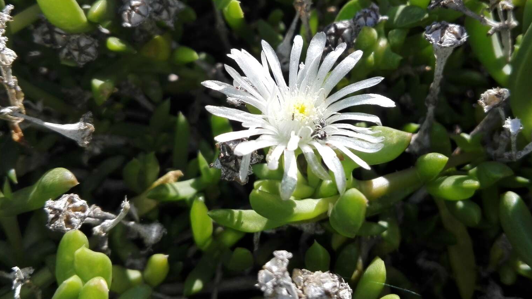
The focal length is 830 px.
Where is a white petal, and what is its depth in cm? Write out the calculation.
Pixel: (361, 102)
Edge pixels: (328, 106), (392, 100)
Apparent size = √((392 - 328)² + (106 - 100)²) = 64 px
Physical size ≈ 1.1 cm
Distance = focal length · physical size / apparent size = 830 · 1.1 / 64 = 14.3 cm
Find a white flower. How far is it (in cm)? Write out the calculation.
Pixel: (299, 110)
Edge pixels: (203, 83), (381, 137)
Apparent size = √((381 - 203)² + (137 - 83)²) = 186 px
Physical size ≈ 3.0 cm
Distance = focal length · physical size / apparent size = 830 · 3.0 / 186 = 13.4 cm
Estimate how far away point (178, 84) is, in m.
0.175
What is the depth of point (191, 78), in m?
0.173
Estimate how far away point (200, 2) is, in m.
0.192
